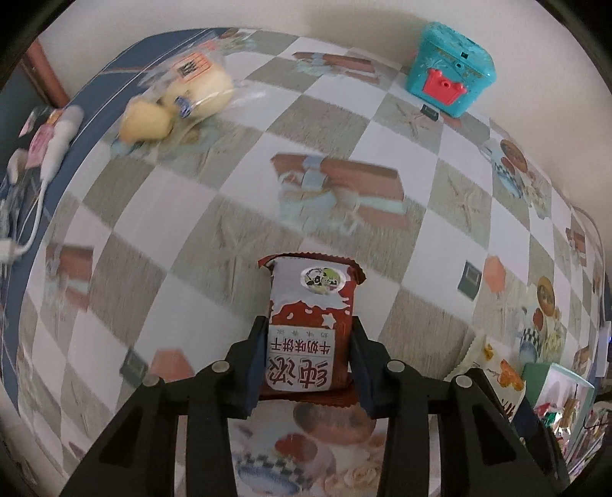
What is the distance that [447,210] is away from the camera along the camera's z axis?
153 mm

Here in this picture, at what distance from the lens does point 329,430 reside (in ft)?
0.378

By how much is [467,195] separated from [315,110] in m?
0.147

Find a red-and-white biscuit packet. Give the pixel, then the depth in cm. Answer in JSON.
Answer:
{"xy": [312, 305], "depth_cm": 10.6}

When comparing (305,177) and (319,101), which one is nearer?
(305,177)

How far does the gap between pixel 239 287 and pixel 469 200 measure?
191 millimetres

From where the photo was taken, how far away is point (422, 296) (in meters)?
0.137

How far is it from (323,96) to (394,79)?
10.4 cm

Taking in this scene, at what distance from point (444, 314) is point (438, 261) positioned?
0.118 feet

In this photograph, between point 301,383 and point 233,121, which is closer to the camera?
point 301,383

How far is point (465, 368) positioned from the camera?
11.6 cm

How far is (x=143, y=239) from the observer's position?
13.3cm

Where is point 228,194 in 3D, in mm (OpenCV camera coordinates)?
(-50, -45, 144)

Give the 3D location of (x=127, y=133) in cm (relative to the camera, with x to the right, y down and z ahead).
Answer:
(-14.1, -10.3, 12.4)

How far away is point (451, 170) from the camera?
0.536ft

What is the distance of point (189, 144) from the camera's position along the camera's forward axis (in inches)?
5.99

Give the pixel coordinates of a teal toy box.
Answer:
[449, 84]

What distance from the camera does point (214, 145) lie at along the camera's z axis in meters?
0.153

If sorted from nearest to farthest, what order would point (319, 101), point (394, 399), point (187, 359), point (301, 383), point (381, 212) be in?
point (394, 399) → point (301, 383) → point (187, 359) → point (381, 212) → point (319, 101)

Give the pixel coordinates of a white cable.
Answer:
(41,184)
